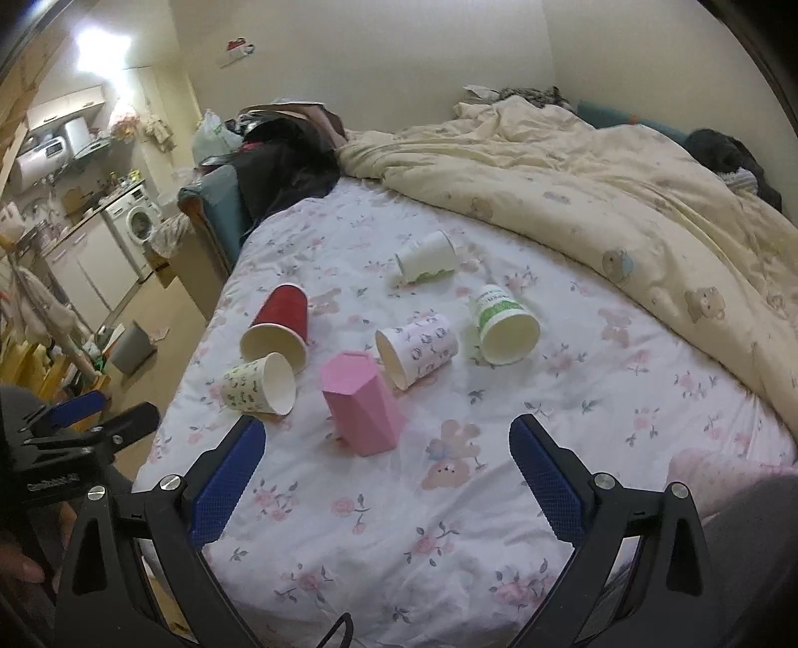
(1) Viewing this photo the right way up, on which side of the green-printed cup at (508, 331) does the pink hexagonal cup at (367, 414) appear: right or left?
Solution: left
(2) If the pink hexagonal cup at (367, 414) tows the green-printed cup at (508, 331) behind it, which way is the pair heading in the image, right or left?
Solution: left
